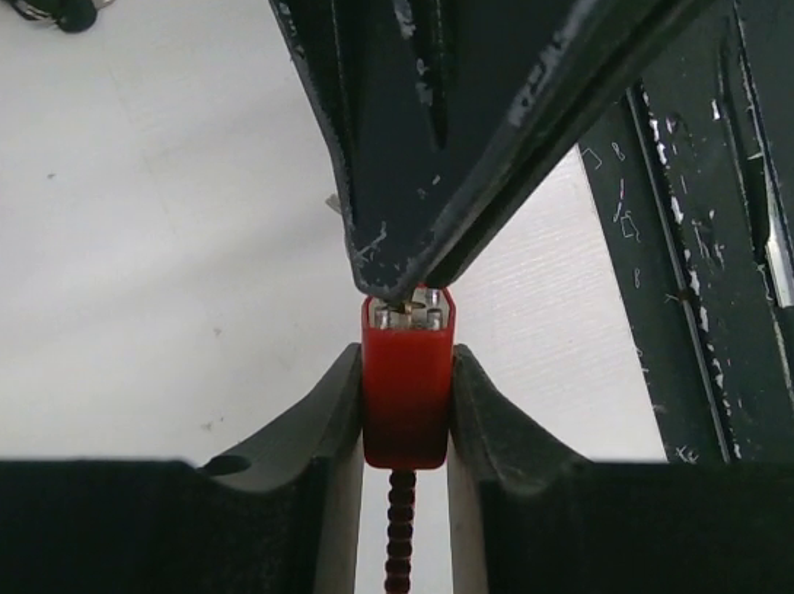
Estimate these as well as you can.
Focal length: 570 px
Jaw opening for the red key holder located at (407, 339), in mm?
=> 17 mm or so.
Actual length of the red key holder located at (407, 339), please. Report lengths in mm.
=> Approximately 33 mm.
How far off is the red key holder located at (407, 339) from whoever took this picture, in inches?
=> 4.3 in from the camera.
